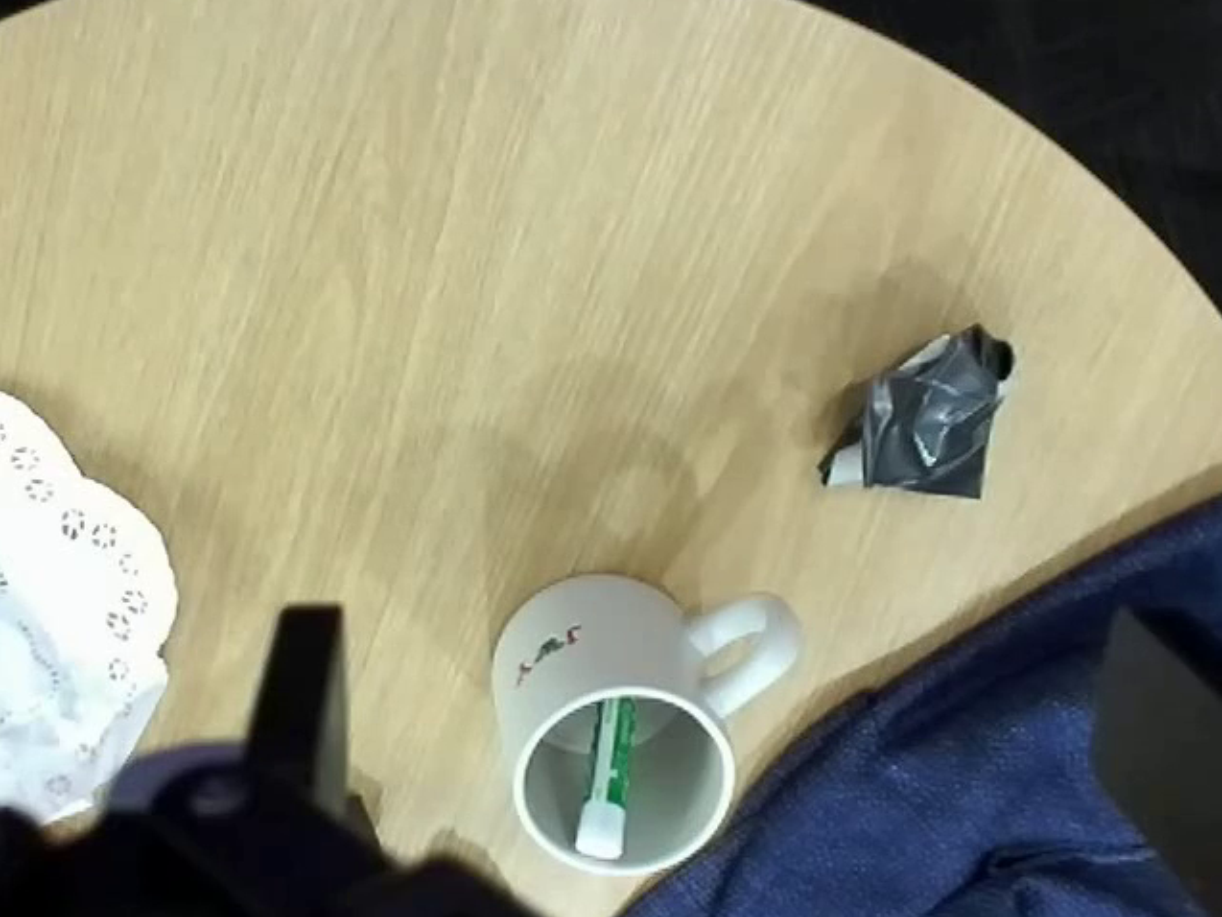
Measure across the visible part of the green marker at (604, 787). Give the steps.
Physical size ≈ 6.3 cm
Edge pixels: (597, 858), (615, 699)
Apparent size = √((615 - 597)² + (858 - 699)²) = 160 px
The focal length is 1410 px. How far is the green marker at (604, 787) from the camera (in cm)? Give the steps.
Distance from the camera = focal length × physical size / apparent size = 1410 × 6.3 / 160 = 55.5 cm
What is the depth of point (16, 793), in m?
0.640
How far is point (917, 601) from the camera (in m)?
0.649
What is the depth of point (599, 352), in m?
0.601
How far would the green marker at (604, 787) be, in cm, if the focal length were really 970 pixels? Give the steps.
Distance from the camera = focal length × physical size / apparent size = 970 × 6.3 / 160 = 38.2 cm
